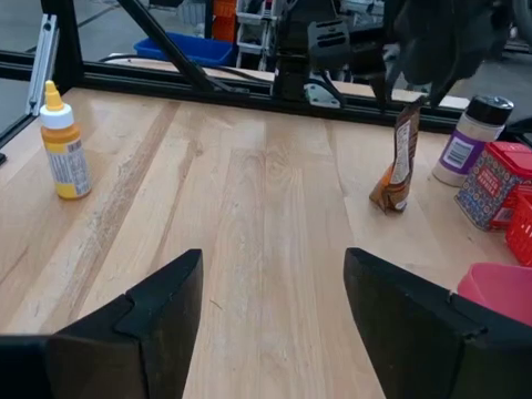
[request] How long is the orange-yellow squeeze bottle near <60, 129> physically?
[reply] 116 mm
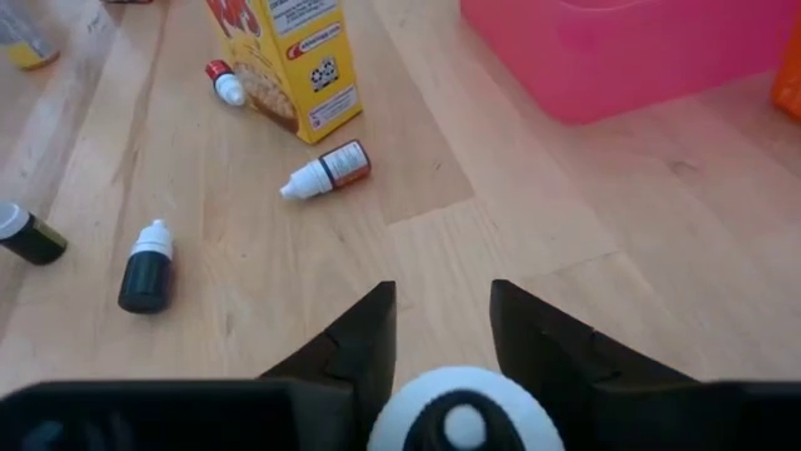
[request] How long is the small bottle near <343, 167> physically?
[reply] 49 mm
